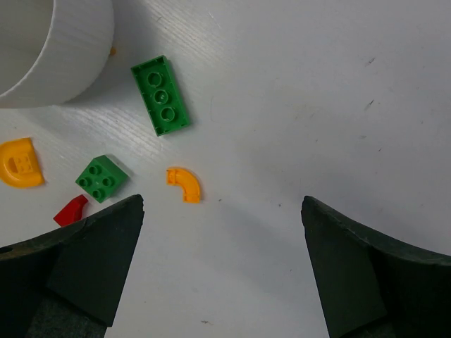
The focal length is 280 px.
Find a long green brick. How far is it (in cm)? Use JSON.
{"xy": [161, 95], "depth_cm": 24.9}
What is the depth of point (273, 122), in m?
0.25
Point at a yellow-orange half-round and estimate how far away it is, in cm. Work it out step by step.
Position in the image: (20, 162)
Edge pixels: (14, 140), (24, 188)
Size in pixels = sqrt((24 - 14)^2 + (188 - 140)^2) = 49 px
Real size ≈ 4.8 cm
Distance from the camera = focal length * real size / size in pixels = 280 * 4.8 / 49 = 27.4 cm
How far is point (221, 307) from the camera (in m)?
0.30
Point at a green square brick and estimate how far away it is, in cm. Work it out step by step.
Position in the image: (102, 178)
Edge pixels: (87, 193), (114, 164)
Size in pixels = sqrt((114 - 87)^2 + (193 - 164)^2) = 40 px
Real size ≈ 3.6 cm
Distance from the camera = focal length * real size / size in pixels = 280 * 3.6 / 40 = 25.2 cm
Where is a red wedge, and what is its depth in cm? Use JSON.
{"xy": [71, 210], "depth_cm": 26.9}
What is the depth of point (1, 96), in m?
0.17
